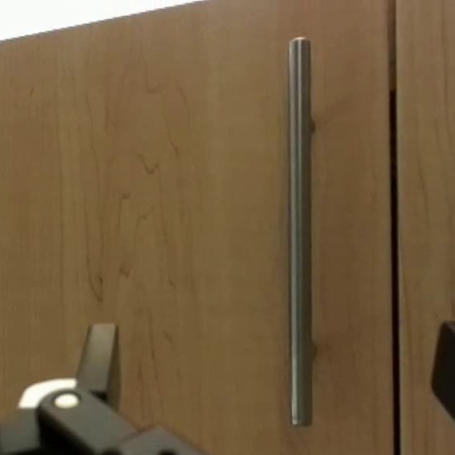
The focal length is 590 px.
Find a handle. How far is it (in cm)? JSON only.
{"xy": [301, 232], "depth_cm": 31.2}
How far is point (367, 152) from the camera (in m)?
0.316
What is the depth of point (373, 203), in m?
0.312
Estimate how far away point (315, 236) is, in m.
0.323
